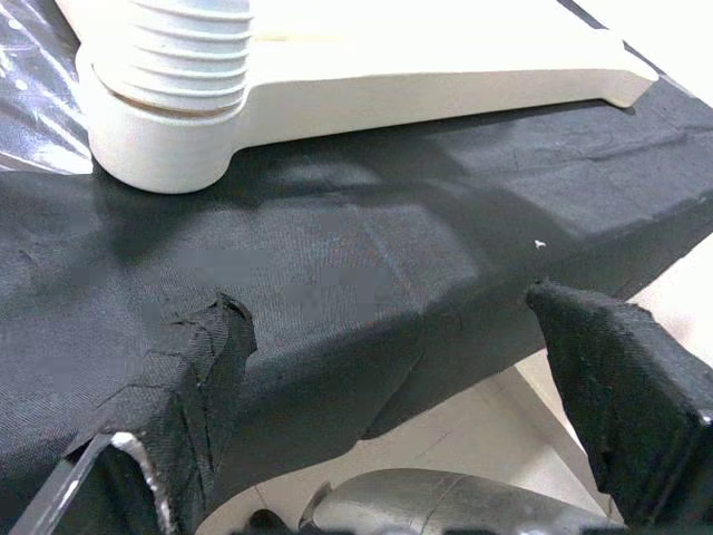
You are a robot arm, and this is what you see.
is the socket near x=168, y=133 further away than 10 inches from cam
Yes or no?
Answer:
no
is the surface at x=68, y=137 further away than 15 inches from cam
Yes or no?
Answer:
no
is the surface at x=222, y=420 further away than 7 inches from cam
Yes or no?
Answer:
no
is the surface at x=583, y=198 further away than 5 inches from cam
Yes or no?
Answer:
yes
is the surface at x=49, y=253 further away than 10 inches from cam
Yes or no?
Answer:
no
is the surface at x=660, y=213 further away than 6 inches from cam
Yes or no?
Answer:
yes
